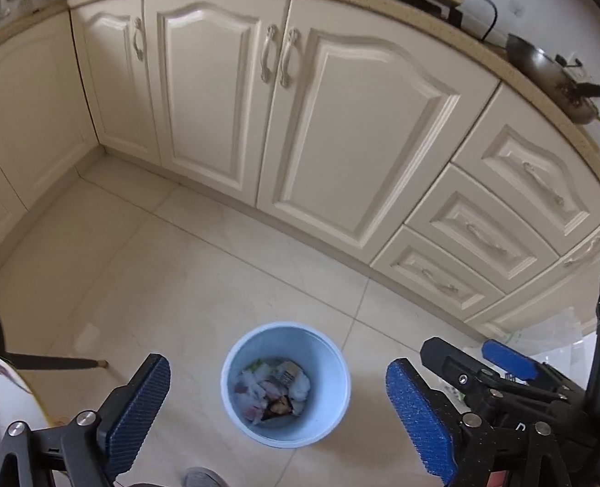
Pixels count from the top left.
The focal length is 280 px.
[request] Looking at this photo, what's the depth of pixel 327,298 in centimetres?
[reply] approximately 89.2 cm
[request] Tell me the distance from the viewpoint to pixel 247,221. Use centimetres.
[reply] approximately 96.7 cm
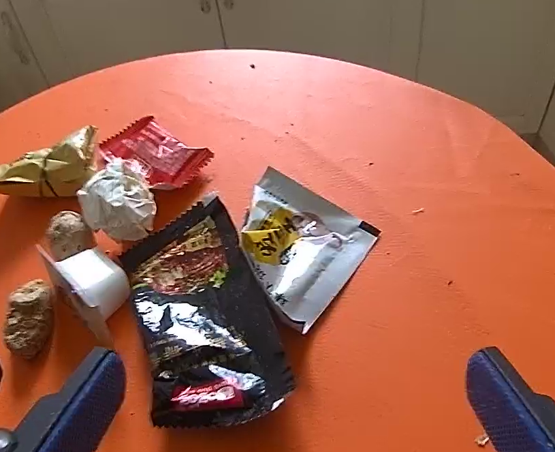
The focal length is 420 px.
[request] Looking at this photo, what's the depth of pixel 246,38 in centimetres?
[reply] approximately 74.1 cm
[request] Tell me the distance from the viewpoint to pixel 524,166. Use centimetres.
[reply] approximately 17.5 cm
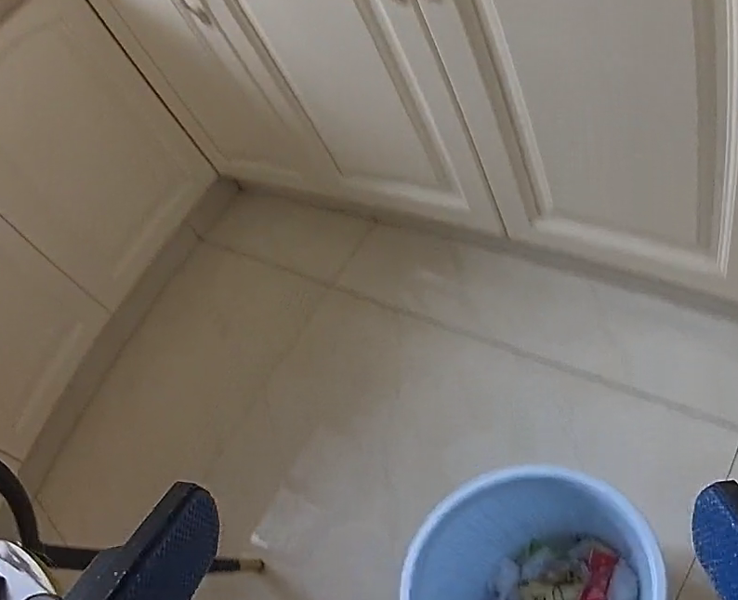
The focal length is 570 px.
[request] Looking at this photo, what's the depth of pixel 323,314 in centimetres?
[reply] approximately 103.5 cm
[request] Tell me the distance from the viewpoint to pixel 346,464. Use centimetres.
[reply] approximately 85.9 cm
